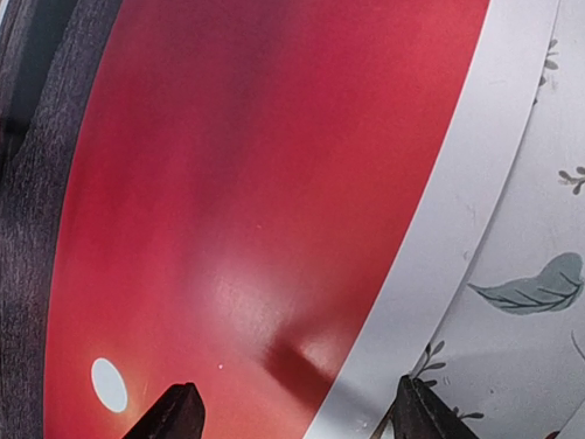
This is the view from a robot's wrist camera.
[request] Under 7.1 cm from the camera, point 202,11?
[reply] no
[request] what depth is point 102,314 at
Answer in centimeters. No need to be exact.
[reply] 15 cm
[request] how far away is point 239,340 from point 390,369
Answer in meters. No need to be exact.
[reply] 0.05 m
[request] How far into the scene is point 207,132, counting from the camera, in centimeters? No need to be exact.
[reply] 12 cm
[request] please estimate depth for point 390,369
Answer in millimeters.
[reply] 98 mm
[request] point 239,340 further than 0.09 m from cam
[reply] yes
